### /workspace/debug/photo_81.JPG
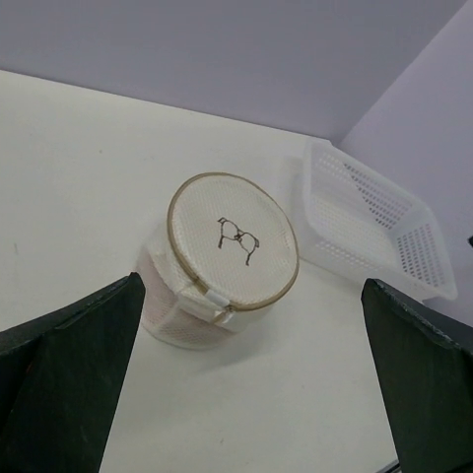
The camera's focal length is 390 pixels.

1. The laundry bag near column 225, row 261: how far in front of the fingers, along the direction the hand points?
153 mm
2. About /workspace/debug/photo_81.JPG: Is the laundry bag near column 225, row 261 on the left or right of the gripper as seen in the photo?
left
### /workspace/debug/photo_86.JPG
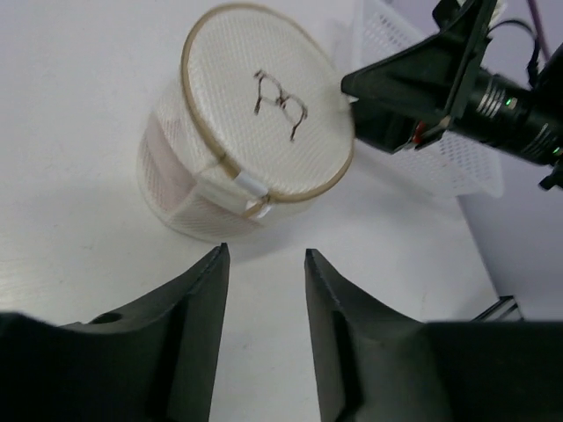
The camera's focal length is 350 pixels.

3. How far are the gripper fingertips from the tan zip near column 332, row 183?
155 mm
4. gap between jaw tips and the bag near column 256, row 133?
125 mm
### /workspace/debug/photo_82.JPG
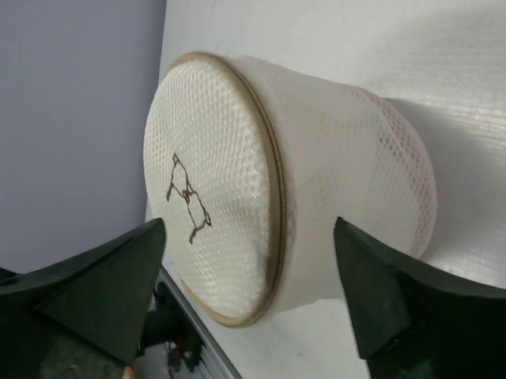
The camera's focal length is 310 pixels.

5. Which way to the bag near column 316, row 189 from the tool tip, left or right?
right
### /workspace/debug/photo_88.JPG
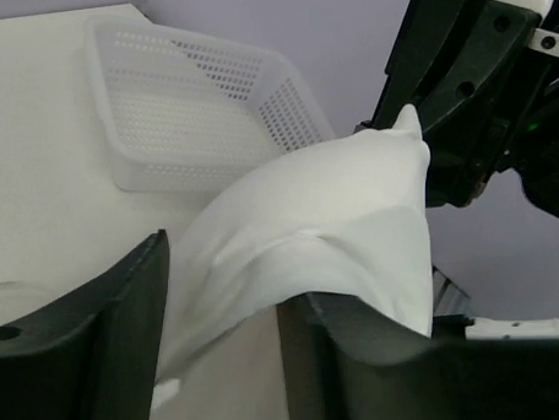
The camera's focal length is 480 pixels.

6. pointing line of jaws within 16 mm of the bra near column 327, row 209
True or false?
false
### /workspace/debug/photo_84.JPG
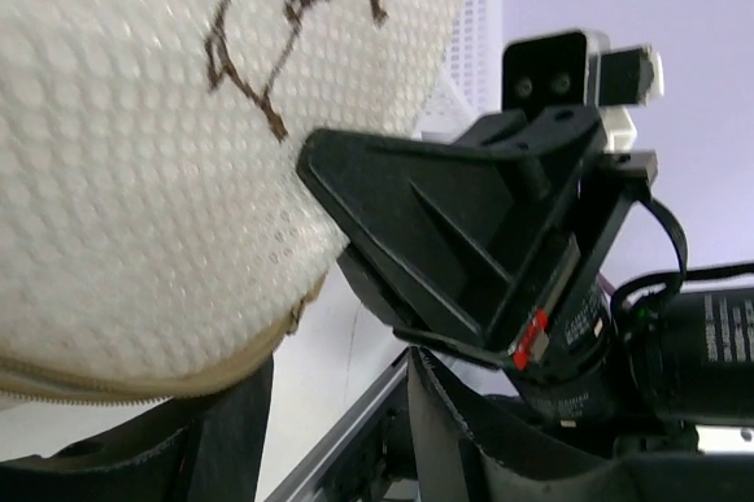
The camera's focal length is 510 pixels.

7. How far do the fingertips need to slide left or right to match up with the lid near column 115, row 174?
left 30 mm
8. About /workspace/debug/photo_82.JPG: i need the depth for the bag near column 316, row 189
146 mm
